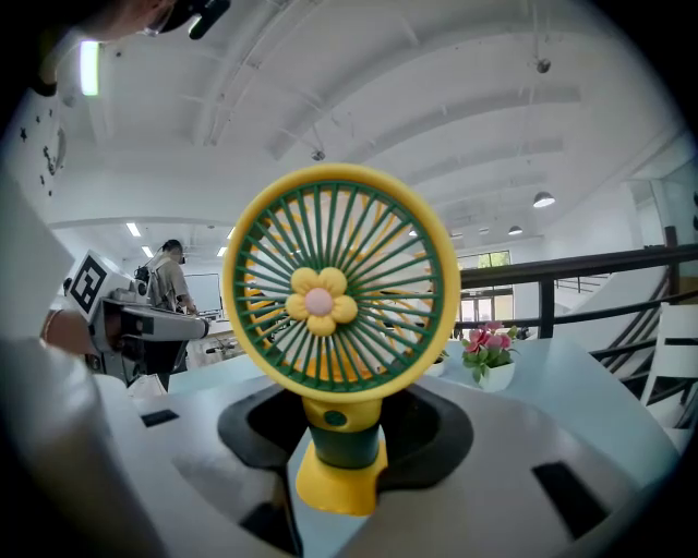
<question>Find the depth of the point at [245, 149]. Give it in m. Just the number.</question>
<answer>2.01</answer>
<question>In this picture, how far from the camera is the potted pink flower, in m? Just the number.</question>
<answer>0.24</answer>
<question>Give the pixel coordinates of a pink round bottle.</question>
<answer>No pink round bottle visible</answer>
